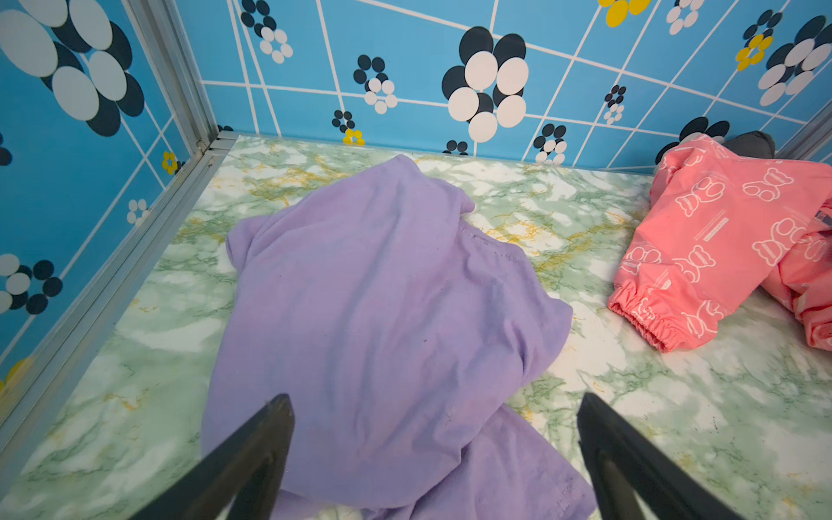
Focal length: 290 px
Left or right of the gripper: the purple cloth seen at (x=397, y=318)? Reply in plain English. Left, I think.
Please estimate how far the purple cloth seen at (x=397, y=318) lies ahead of the gripper tips along its pointing axis. No need to be exact. Reply in plain English. Close to 14 cm.
